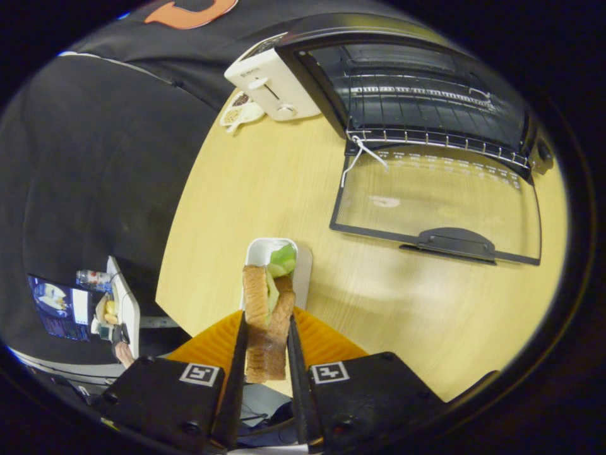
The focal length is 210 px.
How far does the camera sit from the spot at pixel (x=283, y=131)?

It's 36.6 cm away.

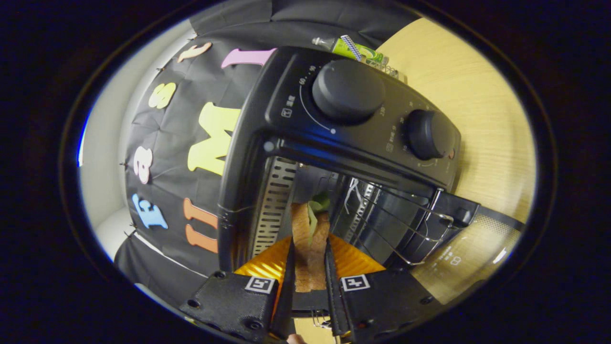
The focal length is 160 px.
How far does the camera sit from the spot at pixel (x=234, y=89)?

It's 47.8 cm away.

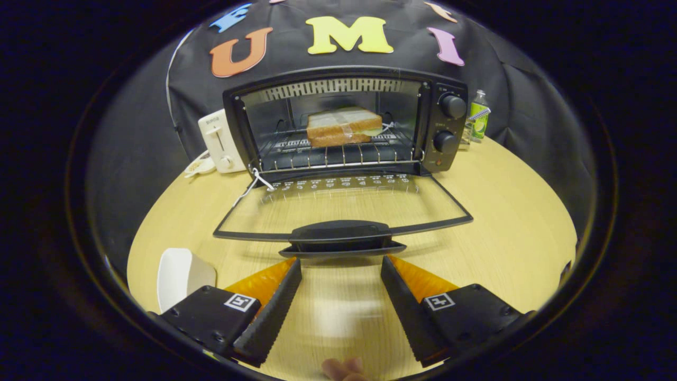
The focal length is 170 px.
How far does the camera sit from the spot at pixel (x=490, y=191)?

It's 22.1 cm away.

